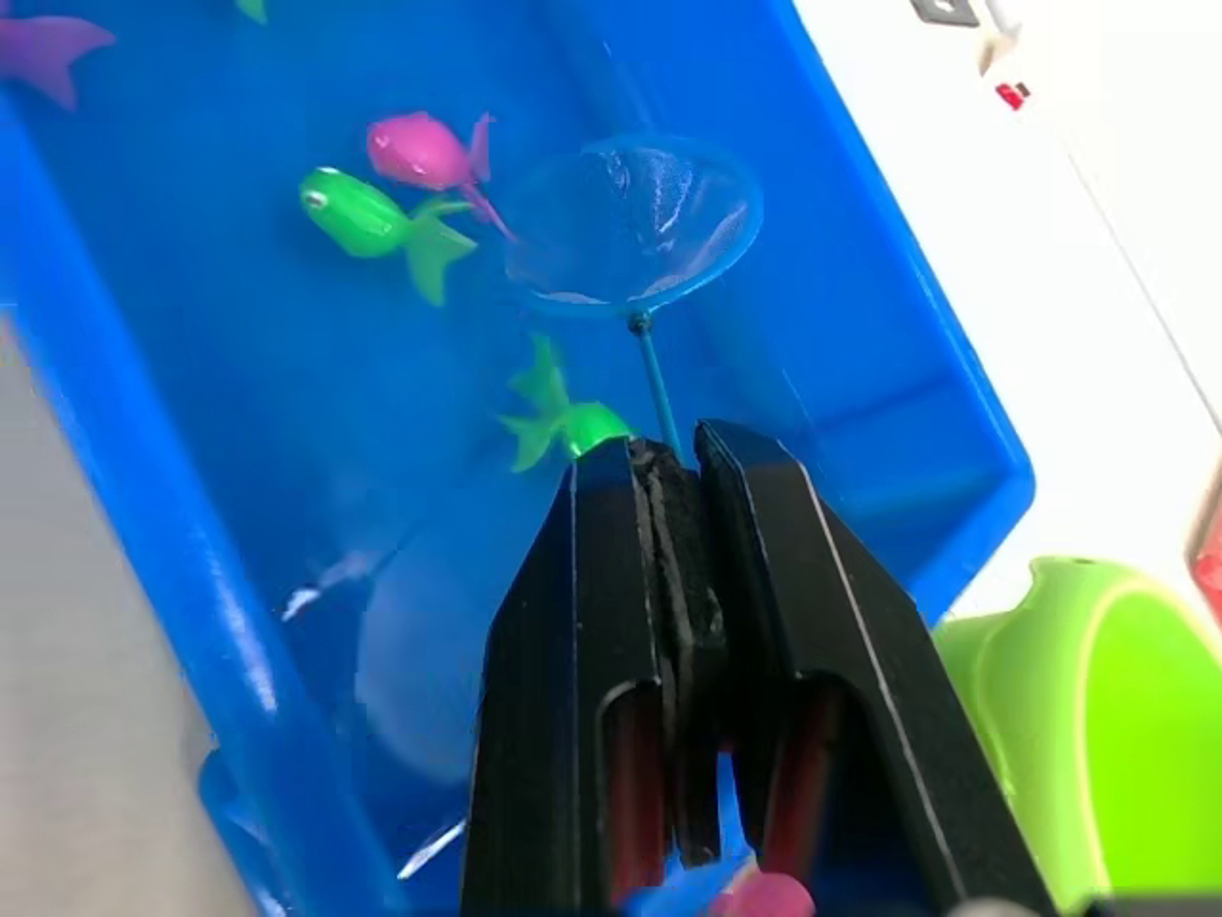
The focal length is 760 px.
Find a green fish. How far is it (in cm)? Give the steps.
Position in the image: (367, 224)
Endpoints: (314, 172), (458, 258)
Apparent size = √((458 − 314)² + (258 − 172)²) = 168 px
Actual size ≈ 4.2 cm
Distance from the camera = focal length × actual size ÷ apparent size = 760 × 4.2 ÷ 168 = 19.0 cm
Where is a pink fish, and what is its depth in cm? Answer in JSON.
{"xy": [417, 151], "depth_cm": 19.8}
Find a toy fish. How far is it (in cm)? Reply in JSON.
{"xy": [41, 46], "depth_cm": 15.4}
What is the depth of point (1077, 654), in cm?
17.2
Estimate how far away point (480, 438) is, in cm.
19.4
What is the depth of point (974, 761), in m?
0.058
